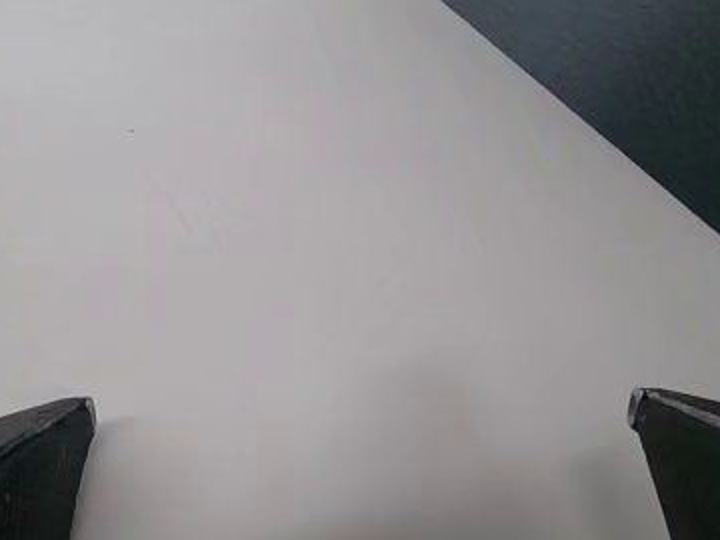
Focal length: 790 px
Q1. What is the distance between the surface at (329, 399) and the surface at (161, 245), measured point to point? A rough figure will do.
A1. I get 4 cm.

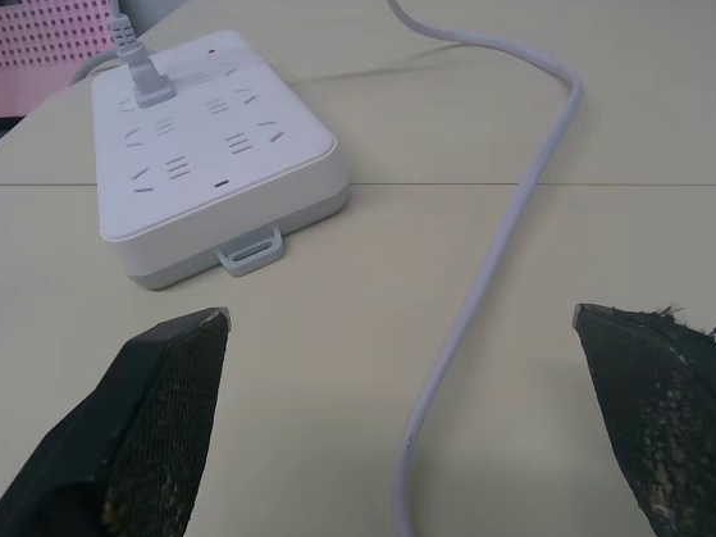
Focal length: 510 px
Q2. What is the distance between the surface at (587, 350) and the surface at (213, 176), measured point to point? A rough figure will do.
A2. I get 15 cm.

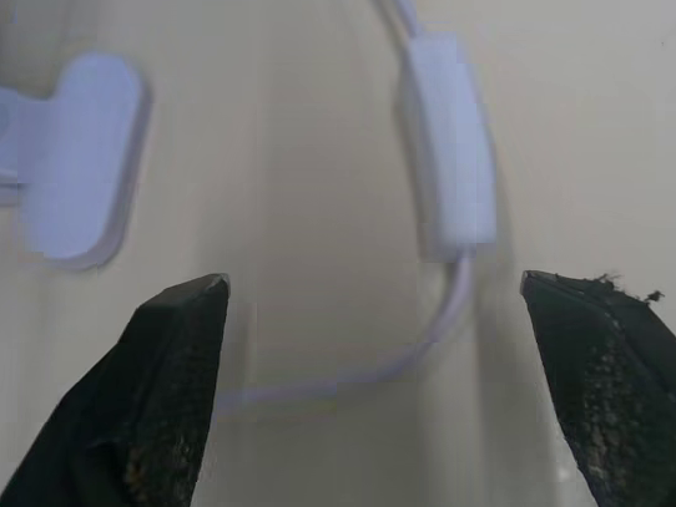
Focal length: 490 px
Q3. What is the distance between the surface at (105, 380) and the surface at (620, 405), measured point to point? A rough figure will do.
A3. I get 7 cm.

